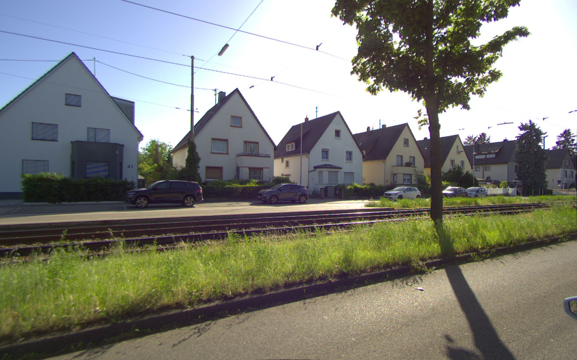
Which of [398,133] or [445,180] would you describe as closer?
[445,180]

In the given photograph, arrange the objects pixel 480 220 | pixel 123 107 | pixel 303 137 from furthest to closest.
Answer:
1. pixel 303 137
2. pixel 123 107
3. pixel 480 220

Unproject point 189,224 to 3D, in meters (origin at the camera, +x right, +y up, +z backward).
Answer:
(-3.78, -1.52, -11.03)

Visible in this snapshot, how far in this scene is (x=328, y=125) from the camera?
124ft

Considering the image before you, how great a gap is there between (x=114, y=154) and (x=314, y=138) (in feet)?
71.6

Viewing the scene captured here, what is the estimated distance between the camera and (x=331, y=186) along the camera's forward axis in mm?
33044

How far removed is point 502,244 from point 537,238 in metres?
1.79

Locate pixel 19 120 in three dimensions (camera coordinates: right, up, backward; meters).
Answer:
(-20.54, 4.49, -22.45)

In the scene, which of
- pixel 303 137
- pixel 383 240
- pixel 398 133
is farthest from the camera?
pixel 398 133

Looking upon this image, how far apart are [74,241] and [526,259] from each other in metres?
10.5

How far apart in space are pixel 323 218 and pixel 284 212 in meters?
2.19

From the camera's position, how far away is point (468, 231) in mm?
7163

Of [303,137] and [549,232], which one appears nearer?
[549,232]

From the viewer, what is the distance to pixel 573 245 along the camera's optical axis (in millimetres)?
7364

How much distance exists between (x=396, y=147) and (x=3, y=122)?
142 ft

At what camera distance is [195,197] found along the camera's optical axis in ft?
65.0

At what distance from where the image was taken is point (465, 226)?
718cm

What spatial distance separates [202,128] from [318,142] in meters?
14.3

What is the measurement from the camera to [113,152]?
24.5m

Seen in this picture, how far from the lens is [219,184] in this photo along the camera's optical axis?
2469 cm

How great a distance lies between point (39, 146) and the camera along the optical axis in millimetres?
23006

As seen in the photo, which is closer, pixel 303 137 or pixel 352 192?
pixel 352 192

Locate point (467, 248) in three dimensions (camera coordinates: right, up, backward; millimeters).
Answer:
(3788, -1373, -6327)
